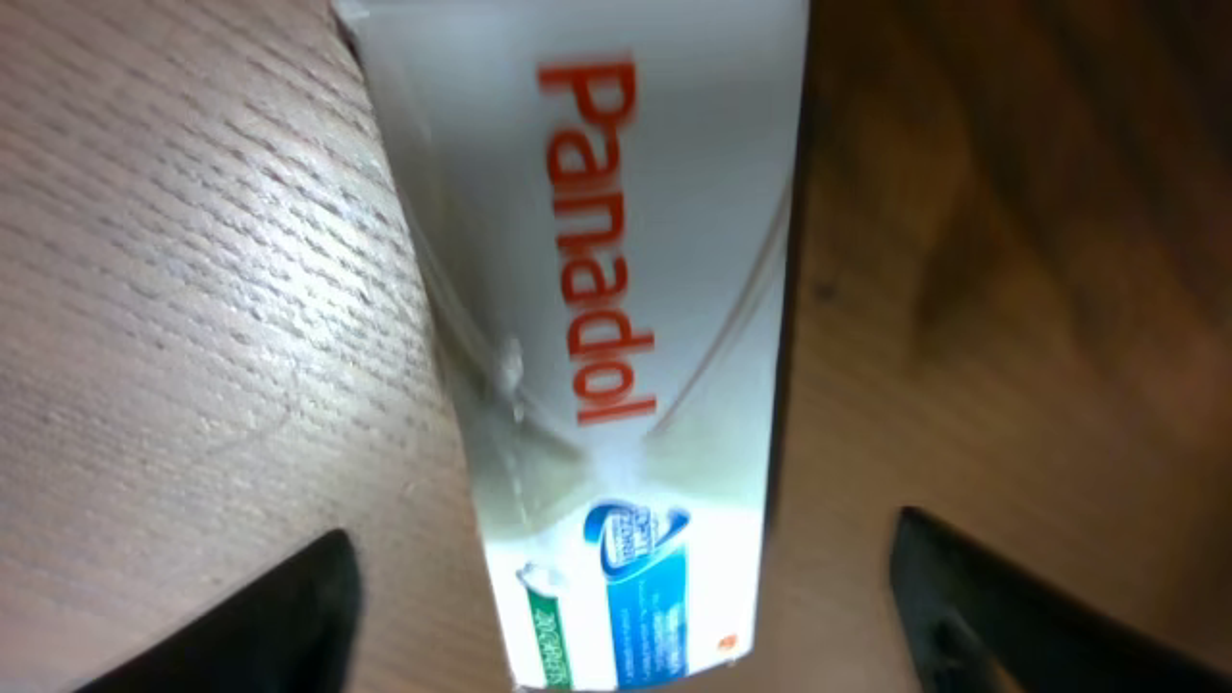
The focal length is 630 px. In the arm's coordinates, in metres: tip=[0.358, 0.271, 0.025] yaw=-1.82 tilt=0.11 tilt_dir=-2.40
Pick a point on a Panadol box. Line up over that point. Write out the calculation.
Panadol box: at (599, 193)
Where the gripper would land: (599, 481)
Gap right in the picture ≈ 0.000 m
Gap up in the picture ≈ 0.055 m
Picture right, in the arm's axes = (cos(yaw), sin(yaw)) = (cos(-1.82), sin(-1.82)) = (-0.247, -0.969)
Picture up, in the arm's axes = (-sin(yaw), cos(yaw)) = (0.969, -0.247)
Move = gap right × picture right + gap up × picture up = 0.000 × (-0.247, -0.969) + 0.055 × (0.969, -0.247) = (0.053, -0.014) m
New position = tip + move = (0.358, 0.271) + (0.053, -0.014) = (0.411, 0.257) m
Length of the move = √(0.053² + (-0.014)²) = 0.055 m
Lined up already (within 0.02 m)? 0.055 ≥ 0.02, so no
